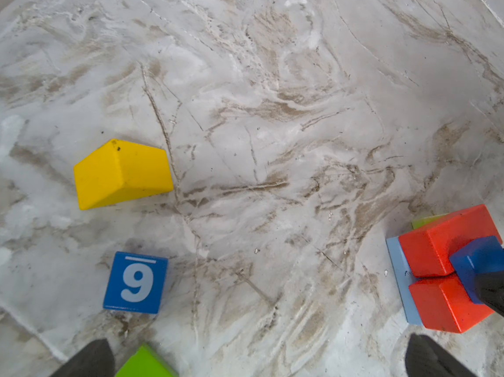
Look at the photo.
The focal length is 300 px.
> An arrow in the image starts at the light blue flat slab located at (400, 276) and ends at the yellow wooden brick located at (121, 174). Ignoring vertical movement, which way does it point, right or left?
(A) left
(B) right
(A)
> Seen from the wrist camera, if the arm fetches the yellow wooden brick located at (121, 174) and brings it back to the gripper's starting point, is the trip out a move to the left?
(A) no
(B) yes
(B)
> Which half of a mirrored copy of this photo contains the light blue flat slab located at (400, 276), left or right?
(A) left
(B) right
(A)
